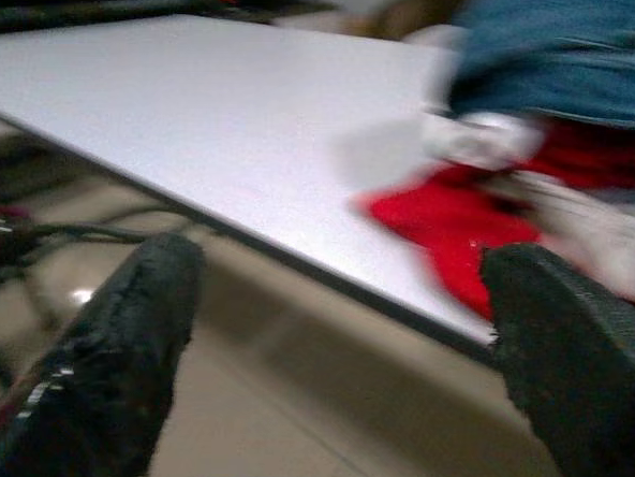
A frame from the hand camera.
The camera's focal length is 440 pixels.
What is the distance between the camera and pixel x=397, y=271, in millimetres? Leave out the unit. 232
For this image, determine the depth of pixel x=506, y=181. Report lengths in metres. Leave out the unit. 0.270
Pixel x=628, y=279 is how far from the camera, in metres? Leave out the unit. 0.195
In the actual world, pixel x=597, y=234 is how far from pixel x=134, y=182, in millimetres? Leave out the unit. 323
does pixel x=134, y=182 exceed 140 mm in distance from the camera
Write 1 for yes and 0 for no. 1
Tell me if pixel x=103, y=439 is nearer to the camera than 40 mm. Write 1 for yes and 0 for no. 0
